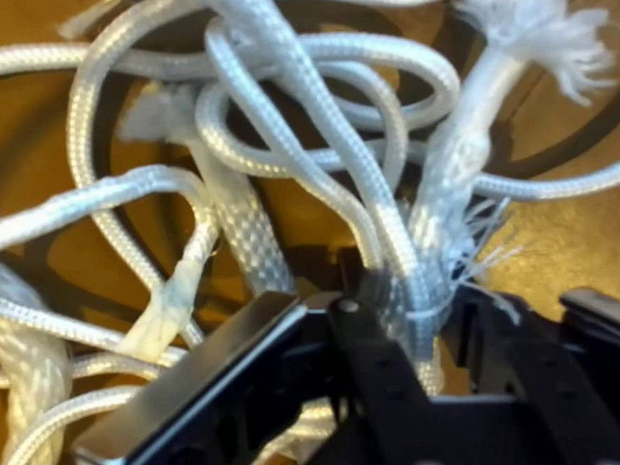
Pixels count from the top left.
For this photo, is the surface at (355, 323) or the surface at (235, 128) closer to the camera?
The surface at (355, 323) is the nearer one.

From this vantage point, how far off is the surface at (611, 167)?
Maybe 14.4 centimeters.

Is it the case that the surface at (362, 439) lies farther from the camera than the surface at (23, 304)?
nope

